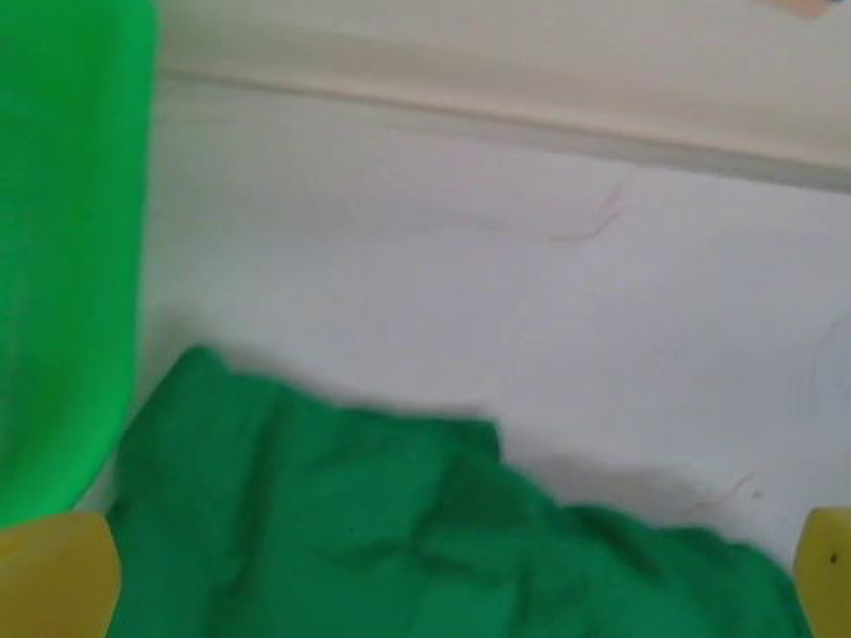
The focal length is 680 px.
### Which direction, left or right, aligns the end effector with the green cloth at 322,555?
left

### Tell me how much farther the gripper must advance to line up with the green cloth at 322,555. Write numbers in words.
twelve centimetres

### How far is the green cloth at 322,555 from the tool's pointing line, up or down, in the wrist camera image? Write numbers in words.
down: fourteen centimetres

